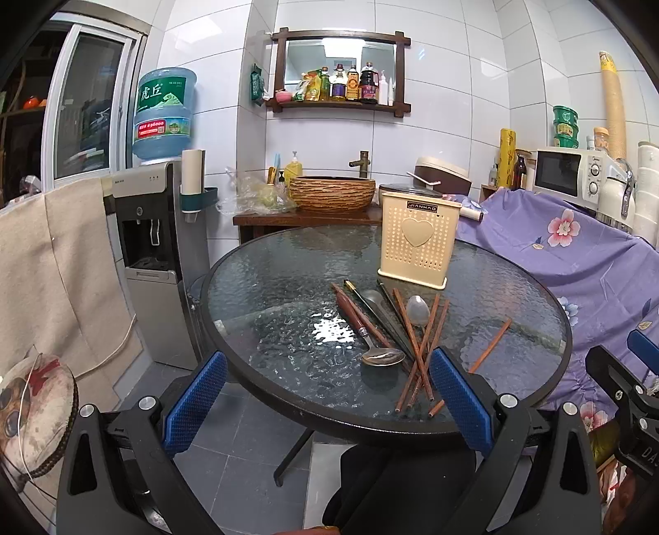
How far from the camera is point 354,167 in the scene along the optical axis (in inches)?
50.83

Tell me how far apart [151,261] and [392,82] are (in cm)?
150.5

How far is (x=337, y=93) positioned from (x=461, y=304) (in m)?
1.198

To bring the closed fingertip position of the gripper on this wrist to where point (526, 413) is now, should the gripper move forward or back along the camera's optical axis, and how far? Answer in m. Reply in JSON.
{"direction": "back", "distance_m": 0.077}

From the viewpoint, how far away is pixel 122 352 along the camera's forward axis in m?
0.819

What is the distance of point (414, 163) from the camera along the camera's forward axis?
1263 mm

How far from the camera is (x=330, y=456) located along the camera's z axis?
703mm

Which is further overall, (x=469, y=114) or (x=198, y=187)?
(x=469, y=114)

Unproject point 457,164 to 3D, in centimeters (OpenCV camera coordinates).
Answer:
(74.8, -65.4, 123.5)

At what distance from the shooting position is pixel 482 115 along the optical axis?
1.083 meters

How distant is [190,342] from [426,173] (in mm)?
1336

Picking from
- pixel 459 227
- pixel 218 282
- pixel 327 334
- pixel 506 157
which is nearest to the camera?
pixel 327 334

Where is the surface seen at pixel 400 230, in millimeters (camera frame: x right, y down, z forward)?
(126, -82, 432)

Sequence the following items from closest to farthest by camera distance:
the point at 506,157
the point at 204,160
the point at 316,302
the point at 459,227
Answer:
1. the point at 316,302
2. the point at 204,160
3. the point at 459,227
4. the point at 506,157

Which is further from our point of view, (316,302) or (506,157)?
(506,157)

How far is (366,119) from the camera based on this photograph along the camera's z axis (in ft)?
3.855

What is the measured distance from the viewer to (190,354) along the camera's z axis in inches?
39.40

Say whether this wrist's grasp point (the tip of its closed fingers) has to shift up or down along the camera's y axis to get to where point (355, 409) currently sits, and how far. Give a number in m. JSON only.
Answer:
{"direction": "down", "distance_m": 0.087}

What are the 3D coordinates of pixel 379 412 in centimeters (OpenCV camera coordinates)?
(4.6, 12.5, 20.6)

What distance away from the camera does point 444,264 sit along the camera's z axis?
1.358ft

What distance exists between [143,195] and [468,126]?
166.7cm

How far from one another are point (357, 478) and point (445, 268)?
374 mm

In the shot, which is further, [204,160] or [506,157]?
[506,157]

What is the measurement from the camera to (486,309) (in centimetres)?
37.2

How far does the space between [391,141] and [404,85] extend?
0.356 meters

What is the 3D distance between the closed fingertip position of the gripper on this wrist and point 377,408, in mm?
127

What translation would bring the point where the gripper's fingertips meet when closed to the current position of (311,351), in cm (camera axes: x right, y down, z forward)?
(-2.0, 5.2, 15.4)
